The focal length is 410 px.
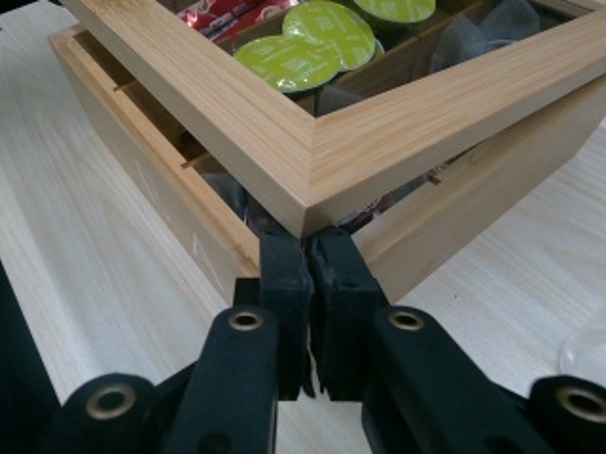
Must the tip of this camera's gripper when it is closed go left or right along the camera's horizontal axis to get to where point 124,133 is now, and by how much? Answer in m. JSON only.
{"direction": "left", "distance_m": 0.083}

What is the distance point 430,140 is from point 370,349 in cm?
6.4

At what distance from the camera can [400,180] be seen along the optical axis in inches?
4.53

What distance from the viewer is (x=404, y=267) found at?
6.92 inches

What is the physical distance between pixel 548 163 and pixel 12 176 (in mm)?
331

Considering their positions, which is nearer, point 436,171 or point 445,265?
point 436,171

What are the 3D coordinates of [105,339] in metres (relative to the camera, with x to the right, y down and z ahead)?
(-0.100, 0.057, 0.198)

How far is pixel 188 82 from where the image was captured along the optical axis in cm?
12.9

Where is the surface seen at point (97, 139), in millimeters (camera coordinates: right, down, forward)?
(-148, -64, 284)

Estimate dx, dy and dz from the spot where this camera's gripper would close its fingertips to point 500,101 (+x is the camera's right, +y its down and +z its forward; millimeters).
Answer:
(66, -47, 27)

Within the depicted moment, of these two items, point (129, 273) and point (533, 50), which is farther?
point (129, 273)

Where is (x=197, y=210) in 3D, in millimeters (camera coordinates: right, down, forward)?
(-41, -6, 155)

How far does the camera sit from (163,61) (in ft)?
0.466

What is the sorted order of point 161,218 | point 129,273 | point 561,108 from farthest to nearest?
1. point 161,218
2. point 129,273
3. point 561,108

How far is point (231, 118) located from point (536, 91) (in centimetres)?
10.9

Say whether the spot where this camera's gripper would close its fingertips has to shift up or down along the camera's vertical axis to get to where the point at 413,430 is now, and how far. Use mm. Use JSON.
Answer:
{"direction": "down", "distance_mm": 21}

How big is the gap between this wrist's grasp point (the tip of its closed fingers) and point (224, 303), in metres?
0.111

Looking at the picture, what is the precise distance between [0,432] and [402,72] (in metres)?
0.324

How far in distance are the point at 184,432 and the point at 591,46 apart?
217 millimetres

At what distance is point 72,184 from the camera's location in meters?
0.259

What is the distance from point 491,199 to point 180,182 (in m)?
0.141

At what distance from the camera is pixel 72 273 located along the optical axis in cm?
22.0

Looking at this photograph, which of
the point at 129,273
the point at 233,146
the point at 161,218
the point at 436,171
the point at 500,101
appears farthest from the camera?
the point at 161,218

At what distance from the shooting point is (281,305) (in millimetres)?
76

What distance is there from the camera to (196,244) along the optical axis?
0.193 metres

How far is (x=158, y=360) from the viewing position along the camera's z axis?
19.3 centimetres
